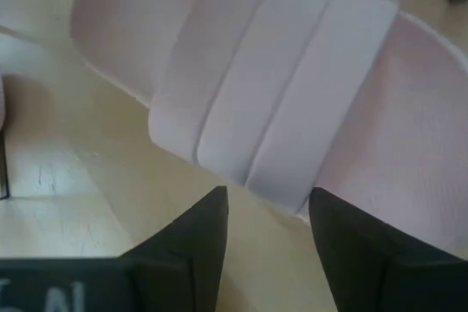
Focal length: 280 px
Up or down from the gripper's aim in the wrist cam: how far to the pale pink wide-strap slide @ (305, 94)? Answer: Around 0.039m up, I think.
Along the direction of approach, how far does the pale pink wide-strap slide @ (305, 94) lie ahead of the tips? Answer: Approximately 0.021m.
Which way must you shift to be aligned with the pale pink wide-strap slide @ (305, 94): left or right? Answer: Looks like right.
